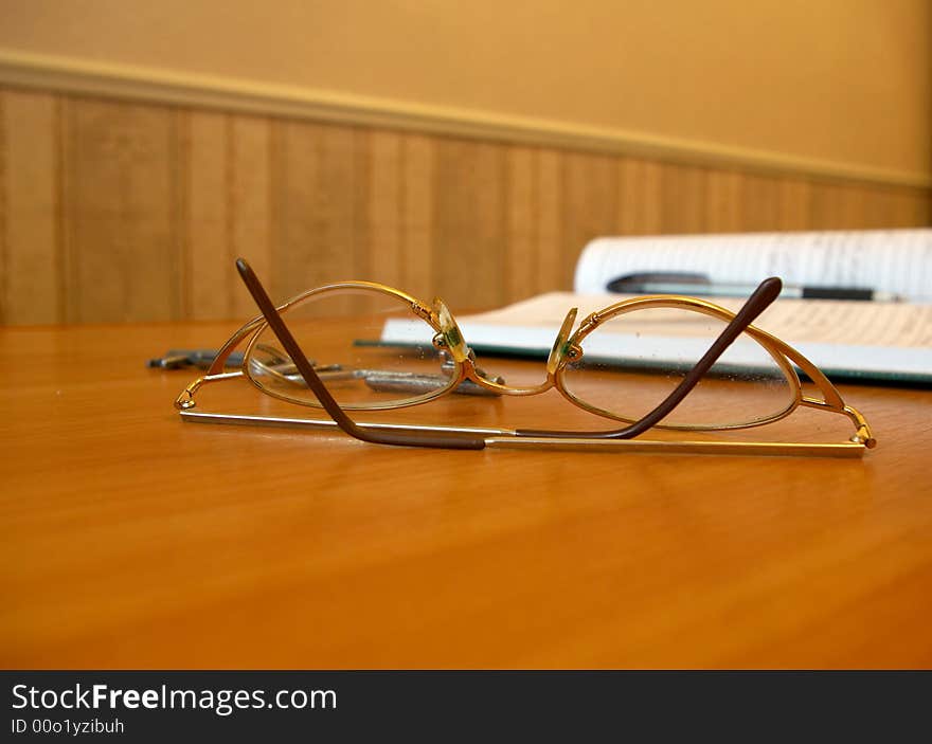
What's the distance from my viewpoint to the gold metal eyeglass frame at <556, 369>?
The gold metal eyeglass frame at <556, 369> sits about 314 mm away.
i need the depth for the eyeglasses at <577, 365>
319 mm or so.
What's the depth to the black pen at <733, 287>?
The depth is 588 mm.
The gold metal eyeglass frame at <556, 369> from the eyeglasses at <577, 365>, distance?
Somewhere around 7 mm.
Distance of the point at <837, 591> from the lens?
Close to 224 mm.
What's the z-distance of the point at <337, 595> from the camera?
Its depth is about 221 mm.
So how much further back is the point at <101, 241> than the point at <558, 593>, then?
Around 605 mm, I think.
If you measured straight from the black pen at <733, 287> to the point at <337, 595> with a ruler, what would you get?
My estimate is 391 mm.
